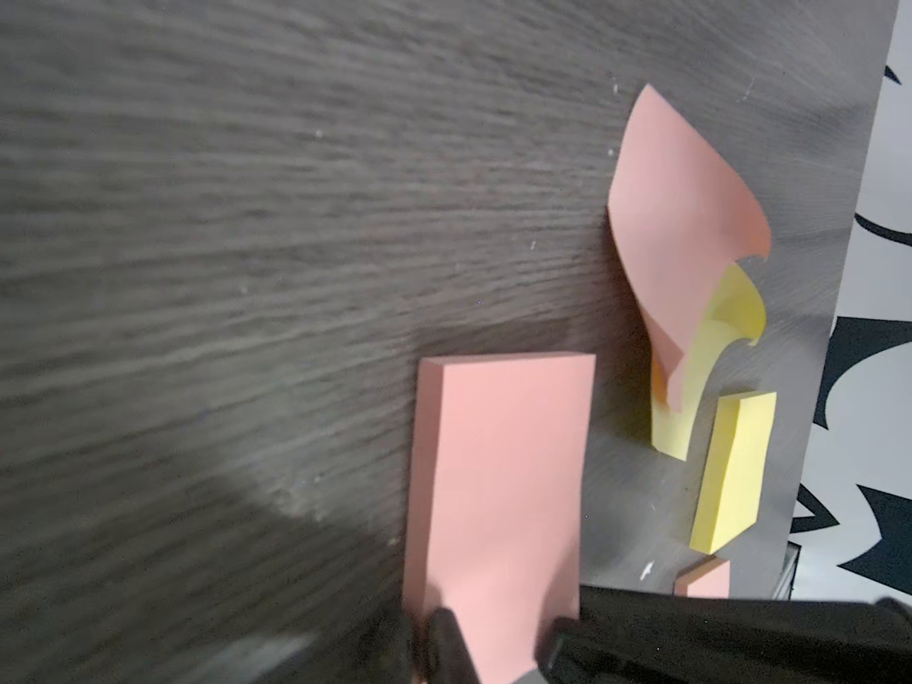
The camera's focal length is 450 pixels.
Reading the scene left to right like a line of text, which comes first, the pink page located at (x=503, y=409) or the curled yellow page located at (x=734, y=318)?
Answer:
the pink page
If the pink page located at (x=503, y=409) and the curled yellow page located at (x=734, y=318) were packed into a tray keeping their left-to-right order from the photo, which end would the curled yellow page located at (x=734, y=318) go in, left or right?
Answer:
right
